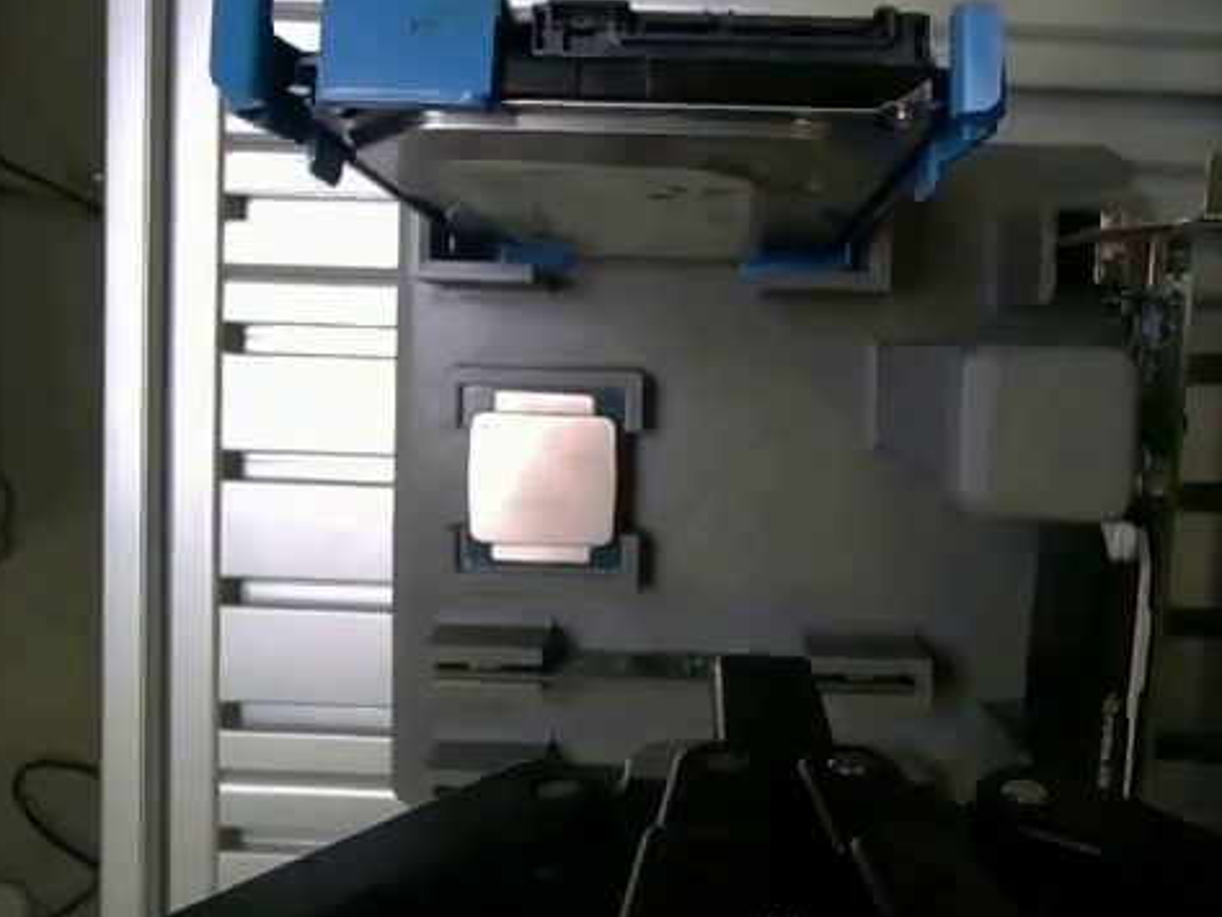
[request] Teleop here, how wide is the silver CPU located at (546, 481) so I can set the jaws?
[reply] 1.7 inches.
[request] From where this photo was taken, how far away is the grey fixture plate located at (763, 466)?
[reply] 12.0 inches.
[request] Give an estimate of the distance between the silver CPU located at (546, 481) and the ram located at (670, 667).
[reply] 2.7 inches.
